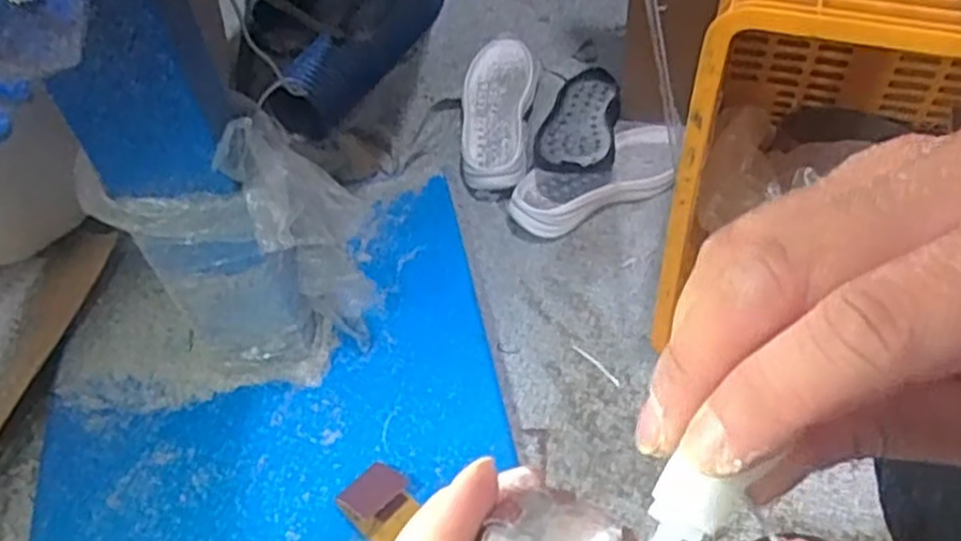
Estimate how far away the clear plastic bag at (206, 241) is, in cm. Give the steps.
Opposite edges: (81, 206), (369, 208)
True size ≈ 28.6 cm
Size in pixels = √((369 − 81)² + (208 − 206)²) = 288 px
Focal length ≈ 800 px
Distance = focal length × true size / size in pixels = 800 × 28.6 / 288 = 79.4 cm
